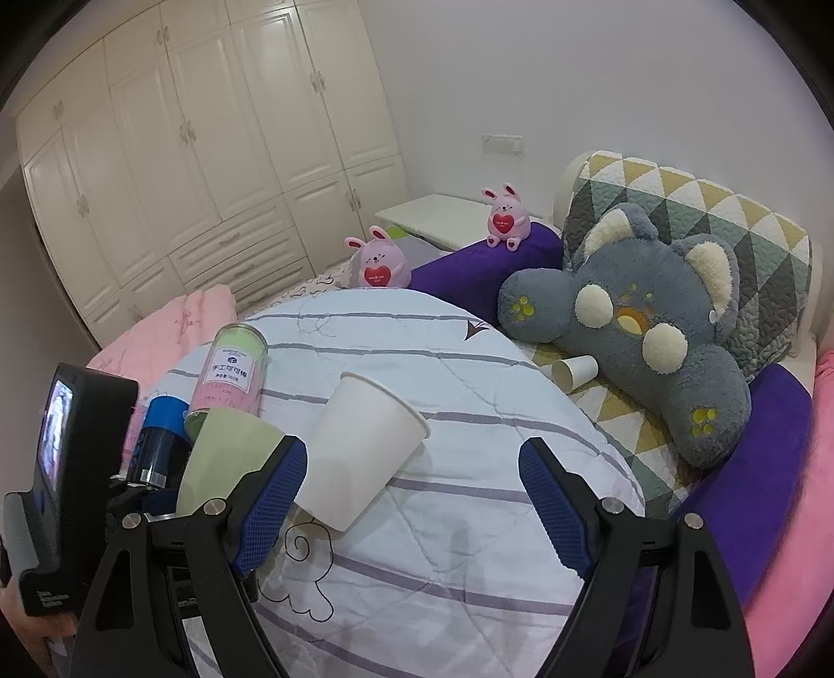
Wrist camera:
Operator: If I want to set a napkin beside the white paper cup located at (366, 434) on the side away from the grey plush toy, which side of the white paper cup is that in the image, left or right?
Robot: left
Operator: Which way should the grey plush toy slide to get farther from the centre of the photo, left or right?
Robot: right
Operator: If the grey plush toy and the white paper cup swapped places, would the grey plush toy end up closer to the camera than it is now?
Robot: yes
Operator: Suppose you skip the white paper cup except when it is nearer the camera than the grey plush toy. Do you skip the white paper cup?
Robot: no
